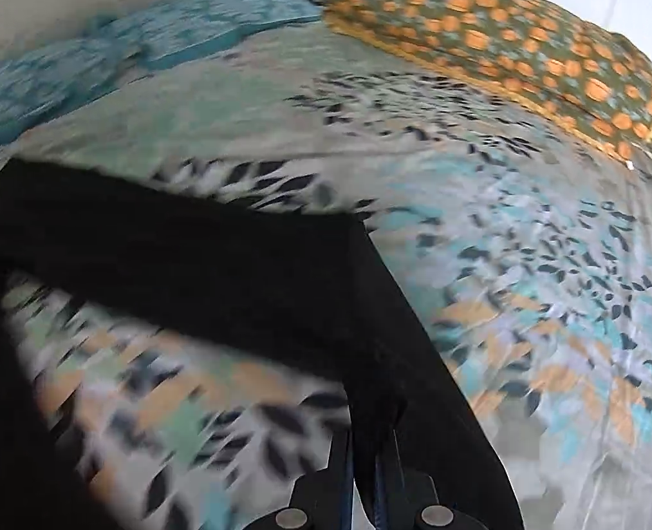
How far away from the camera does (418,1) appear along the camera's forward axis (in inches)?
31.01

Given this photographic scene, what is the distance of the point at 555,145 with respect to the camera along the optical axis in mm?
659

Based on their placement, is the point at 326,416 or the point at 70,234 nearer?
the point at 326,416

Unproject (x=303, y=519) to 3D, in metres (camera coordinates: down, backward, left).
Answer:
(0.048, -0.065, 0.005)

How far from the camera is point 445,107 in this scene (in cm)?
70.9

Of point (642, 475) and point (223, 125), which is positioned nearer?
point (642, 475)

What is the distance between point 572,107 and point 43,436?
1.02 metres

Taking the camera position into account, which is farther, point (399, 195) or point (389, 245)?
point (399, 195)

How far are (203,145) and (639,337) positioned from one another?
24.14 inches

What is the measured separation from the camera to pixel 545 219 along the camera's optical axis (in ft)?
1.52

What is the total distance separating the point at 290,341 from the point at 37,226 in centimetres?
35.4

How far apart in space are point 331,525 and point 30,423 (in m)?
0.28

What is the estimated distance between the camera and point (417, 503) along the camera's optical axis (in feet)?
0.24

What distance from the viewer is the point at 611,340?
326 millimetres

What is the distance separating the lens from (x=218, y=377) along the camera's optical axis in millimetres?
280

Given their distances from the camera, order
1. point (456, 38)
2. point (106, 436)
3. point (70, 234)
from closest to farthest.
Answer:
point (106, 436), point (70, 234), point (456, 38)

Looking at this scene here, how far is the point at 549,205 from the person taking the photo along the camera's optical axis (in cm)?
49.0

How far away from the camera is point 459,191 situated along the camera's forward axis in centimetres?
48.5

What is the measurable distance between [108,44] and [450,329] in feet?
3.25

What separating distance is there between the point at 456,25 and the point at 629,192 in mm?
530

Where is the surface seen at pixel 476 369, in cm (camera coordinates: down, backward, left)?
(8.3, -30.0, -12.3)

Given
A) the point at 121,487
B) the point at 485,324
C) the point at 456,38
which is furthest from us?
the point at 456,38

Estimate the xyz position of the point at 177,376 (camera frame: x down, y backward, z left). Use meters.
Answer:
(0.080, -0.277, 0.114)
